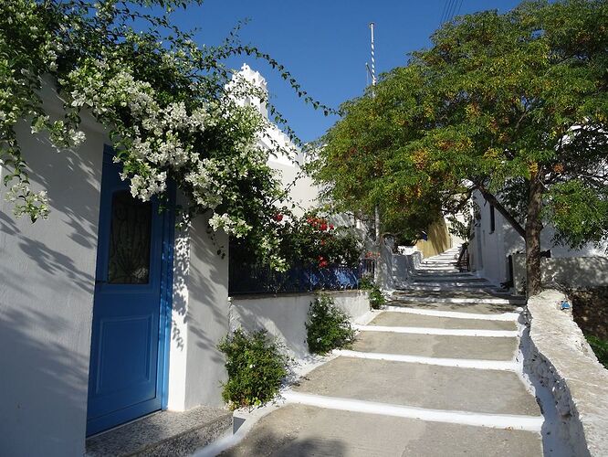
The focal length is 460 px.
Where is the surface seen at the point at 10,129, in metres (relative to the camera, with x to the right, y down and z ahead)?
(-1.80, -0.61, 2.82)

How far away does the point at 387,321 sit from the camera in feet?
33.3

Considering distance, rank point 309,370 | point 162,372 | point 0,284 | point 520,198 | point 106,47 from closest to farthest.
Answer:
point 0,284, point 106,47, point 162,372, point 309,370, point 520,198

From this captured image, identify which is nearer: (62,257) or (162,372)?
(62,257)

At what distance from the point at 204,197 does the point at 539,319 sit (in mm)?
5016

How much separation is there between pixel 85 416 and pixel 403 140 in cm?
843

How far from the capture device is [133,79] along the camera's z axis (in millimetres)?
3691

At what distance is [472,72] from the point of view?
9172mm

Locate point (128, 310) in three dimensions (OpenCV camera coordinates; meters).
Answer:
(-1.54, 0.71, 4.03)

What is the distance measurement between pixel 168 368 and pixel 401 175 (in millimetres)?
6006

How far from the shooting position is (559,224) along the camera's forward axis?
852cm

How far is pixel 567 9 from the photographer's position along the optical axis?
9.85m

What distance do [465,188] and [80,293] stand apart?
31.8 feet

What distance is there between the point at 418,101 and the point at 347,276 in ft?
13.8

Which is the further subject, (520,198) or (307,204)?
(307,204)

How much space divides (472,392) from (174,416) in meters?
3.55

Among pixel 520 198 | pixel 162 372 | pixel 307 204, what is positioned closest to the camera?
pixel 162 372

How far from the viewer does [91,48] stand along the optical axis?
3.52m

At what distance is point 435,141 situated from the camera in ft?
29.2

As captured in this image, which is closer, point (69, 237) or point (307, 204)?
point (69, 237)

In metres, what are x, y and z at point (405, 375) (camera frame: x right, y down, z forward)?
(1.41, 2.03, 6.39)

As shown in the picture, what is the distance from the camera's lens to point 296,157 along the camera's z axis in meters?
13.9

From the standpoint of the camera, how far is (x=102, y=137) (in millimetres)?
3768
